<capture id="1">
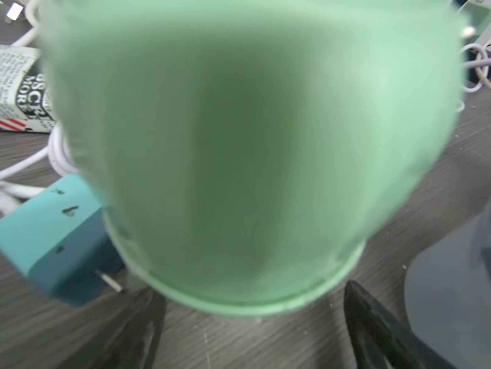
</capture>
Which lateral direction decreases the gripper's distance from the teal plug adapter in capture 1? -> Left
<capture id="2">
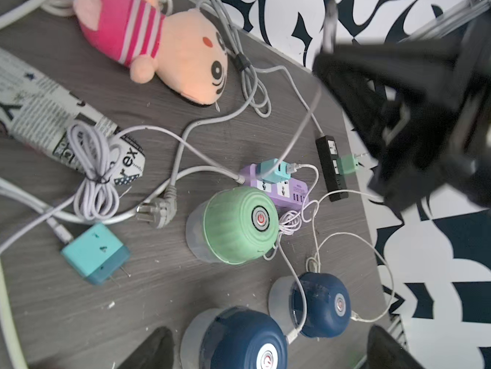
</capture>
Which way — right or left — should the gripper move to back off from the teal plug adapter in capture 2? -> Right
